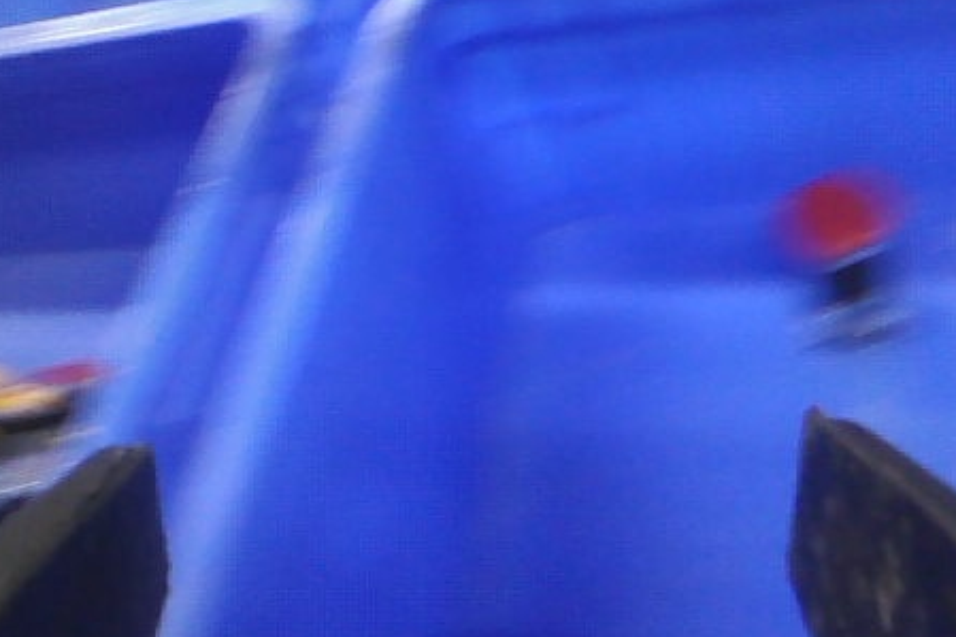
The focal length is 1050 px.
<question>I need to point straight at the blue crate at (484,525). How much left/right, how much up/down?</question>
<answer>The move is 0.3 inches to the right and 8.1 inches down.</answer>
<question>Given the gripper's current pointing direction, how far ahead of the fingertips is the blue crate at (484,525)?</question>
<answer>10.8 inches ahead.</answer>
